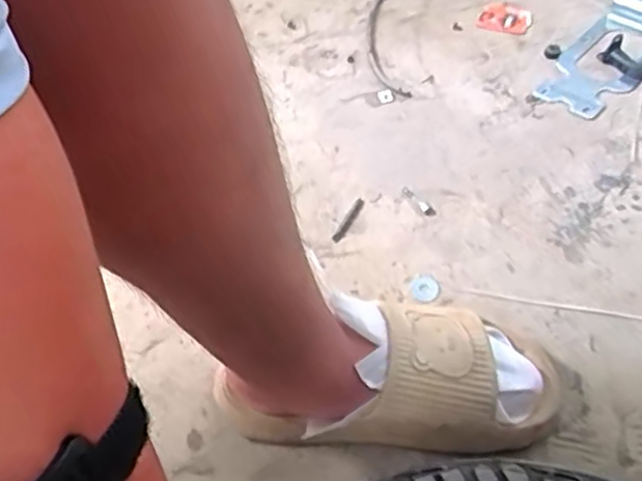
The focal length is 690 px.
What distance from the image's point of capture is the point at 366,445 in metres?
0.58

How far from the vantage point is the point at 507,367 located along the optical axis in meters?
0.56

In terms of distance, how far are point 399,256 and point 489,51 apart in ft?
1.13

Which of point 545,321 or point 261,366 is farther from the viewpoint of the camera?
point 545,321

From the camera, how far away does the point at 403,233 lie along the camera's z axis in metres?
0.72

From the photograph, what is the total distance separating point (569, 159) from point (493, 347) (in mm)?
301

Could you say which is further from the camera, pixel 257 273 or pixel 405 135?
pixel 405 135

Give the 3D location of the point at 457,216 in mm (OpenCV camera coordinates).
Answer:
(145, -26, 725)

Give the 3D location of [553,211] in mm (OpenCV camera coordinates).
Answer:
(246, -31, 728)

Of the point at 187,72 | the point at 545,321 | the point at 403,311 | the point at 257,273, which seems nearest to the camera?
the point at 187,72

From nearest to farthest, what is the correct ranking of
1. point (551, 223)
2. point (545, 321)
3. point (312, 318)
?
point (312, 318), point (545, 321), point (551, 223)

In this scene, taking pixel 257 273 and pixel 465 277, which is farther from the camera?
pixel 465 277

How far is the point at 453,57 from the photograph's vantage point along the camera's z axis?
89.1 centimetres

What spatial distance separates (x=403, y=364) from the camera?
53.5cm

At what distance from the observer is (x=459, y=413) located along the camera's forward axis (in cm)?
54.7

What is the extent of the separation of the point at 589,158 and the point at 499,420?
1.180ft

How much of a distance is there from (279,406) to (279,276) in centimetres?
16.0

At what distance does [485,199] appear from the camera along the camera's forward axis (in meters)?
0.74

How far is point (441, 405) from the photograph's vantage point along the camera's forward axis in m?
0.54

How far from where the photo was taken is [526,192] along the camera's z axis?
0.74m

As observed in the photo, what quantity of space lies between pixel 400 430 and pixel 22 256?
41.1cm

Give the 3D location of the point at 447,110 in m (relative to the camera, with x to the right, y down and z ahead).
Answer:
(0.153, -0.157, 0.819)

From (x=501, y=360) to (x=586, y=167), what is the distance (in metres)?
0.30
